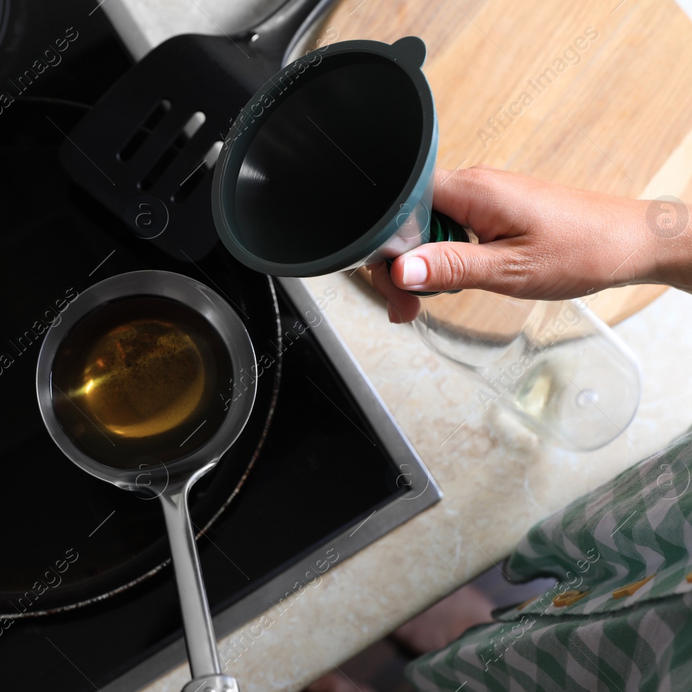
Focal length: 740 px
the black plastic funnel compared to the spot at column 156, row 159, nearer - the black plastic funnel
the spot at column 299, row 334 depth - 0.468 meters
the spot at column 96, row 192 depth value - 0.455 meters
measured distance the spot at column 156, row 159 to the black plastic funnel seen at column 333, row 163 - 0.145 meters
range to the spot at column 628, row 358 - 0.508 meters
